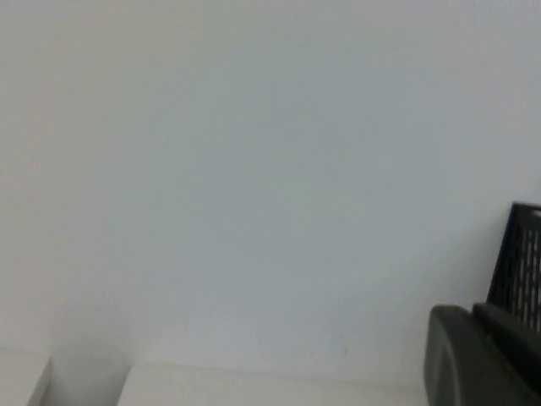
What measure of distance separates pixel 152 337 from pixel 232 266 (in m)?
0.130

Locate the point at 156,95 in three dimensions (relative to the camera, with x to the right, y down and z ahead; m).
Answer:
(-0.116, -0.121, 0.540)

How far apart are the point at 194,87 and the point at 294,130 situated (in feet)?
0.386

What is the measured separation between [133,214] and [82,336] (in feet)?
0.528

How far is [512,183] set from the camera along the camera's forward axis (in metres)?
0.598

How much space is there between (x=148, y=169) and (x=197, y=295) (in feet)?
0.522

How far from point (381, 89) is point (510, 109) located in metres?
0.147

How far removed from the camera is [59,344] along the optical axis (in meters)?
0.605

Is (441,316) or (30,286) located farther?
(30,286)

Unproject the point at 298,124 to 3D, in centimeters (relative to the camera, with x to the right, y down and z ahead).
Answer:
(3.5, -9.4, 56.6)

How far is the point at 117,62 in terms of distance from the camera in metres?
0.526

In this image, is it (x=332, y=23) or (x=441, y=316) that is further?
(x=332, y=23)

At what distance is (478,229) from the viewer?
61.4cm

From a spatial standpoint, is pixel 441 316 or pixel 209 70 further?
pixel 209 70

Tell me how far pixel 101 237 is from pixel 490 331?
534 mm

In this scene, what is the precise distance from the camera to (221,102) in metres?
0.553

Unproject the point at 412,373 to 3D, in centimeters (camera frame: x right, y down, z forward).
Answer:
(18.4, 20.8, 65.4)

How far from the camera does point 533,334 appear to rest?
0.093 metres

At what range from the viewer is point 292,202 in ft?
1.933

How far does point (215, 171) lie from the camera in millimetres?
572

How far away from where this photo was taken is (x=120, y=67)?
528 millimetres
